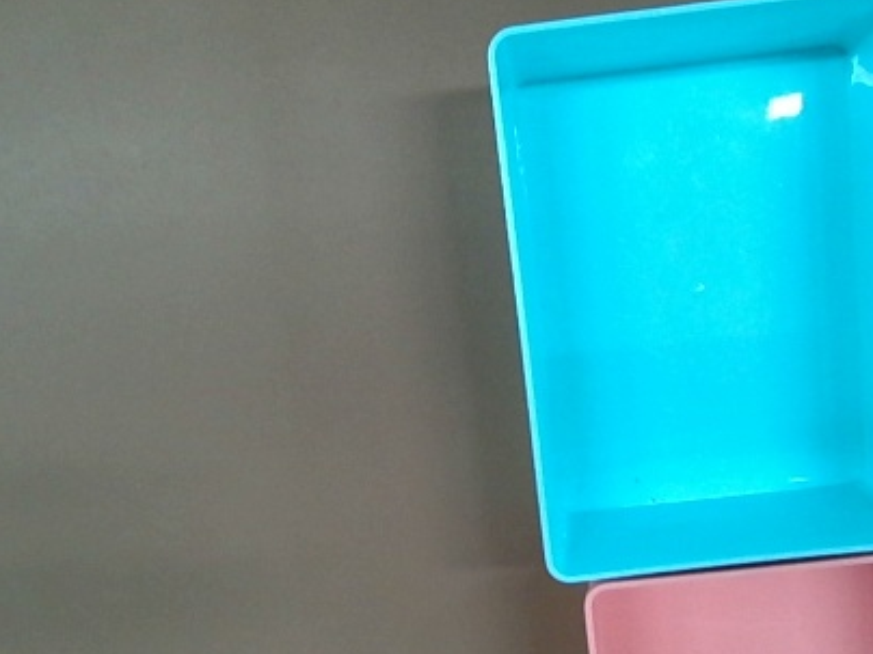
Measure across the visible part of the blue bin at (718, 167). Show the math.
True span ≈ 32.3 cm
Opposite edges: (708, 2), (767, 560)
Apparent span = √((767 − 708)² + (560 − 2)²) = 561 px
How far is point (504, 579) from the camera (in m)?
0.610
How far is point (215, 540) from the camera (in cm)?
61.0
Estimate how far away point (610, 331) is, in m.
0.581
